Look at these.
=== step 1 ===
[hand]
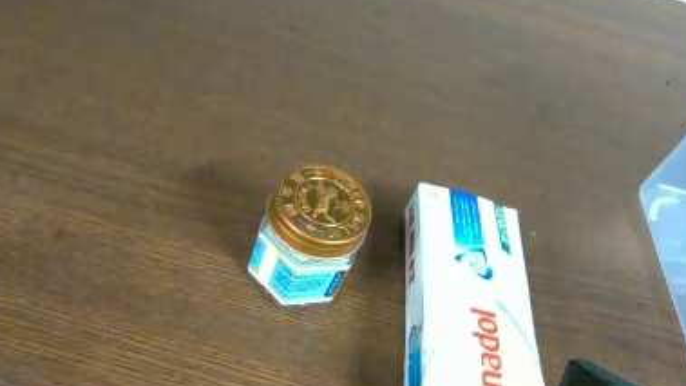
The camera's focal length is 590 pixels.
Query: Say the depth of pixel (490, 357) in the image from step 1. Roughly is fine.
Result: 23 cm
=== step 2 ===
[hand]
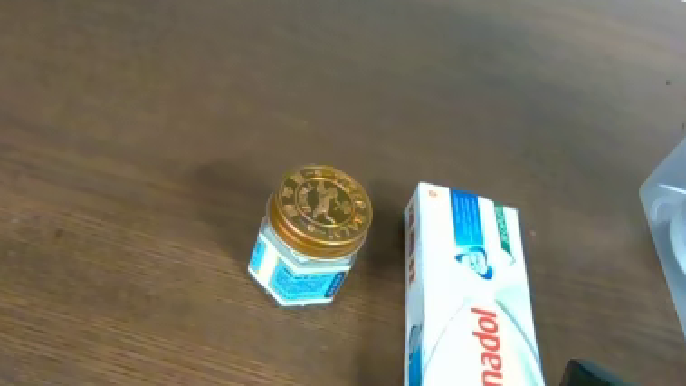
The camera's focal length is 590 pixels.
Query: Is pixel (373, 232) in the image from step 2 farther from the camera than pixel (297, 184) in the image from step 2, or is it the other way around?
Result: Pixel (373, 232) in the image from step 2
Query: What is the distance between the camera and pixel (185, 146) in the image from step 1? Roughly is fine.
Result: 30 cm
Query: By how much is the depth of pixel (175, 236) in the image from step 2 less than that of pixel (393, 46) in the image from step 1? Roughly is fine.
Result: 15 cm
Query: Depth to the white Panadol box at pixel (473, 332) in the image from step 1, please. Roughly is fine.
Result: 24 cm
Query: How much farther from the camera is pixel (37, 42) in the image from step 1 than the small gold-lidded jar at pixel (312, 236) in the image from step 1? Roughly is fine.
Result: 10 cm
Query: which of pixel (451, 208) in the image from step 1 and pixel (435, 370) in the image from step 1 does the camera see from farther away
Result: Pixel (451, 208) in the image from step 1
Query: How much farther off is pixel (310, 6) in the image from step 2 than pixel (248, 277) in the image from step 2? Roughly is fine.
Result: 16 cm
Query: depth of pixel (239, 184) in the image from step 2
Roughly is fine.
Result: 29 cm
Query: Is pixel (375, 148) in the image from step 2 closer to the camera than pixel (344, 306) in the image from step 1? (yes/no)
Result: No
